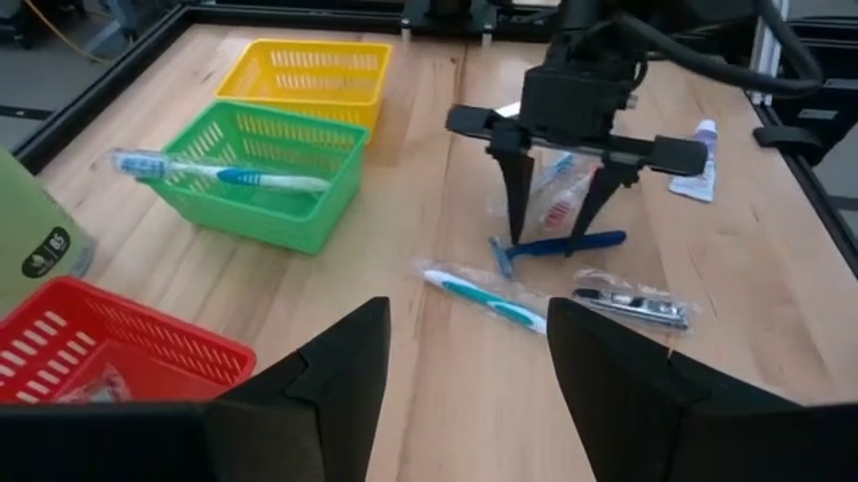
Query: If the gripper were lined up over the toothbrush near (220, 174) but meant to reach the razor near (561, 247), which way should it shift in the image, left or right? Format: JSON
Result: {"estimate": "right"}
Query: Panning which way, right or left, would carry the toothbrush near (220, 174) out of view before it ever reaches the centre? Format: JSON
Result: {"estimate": "right"}
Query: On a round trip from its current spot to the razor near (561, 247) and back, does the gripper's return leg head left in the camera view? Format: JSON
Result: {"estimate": "yes"}
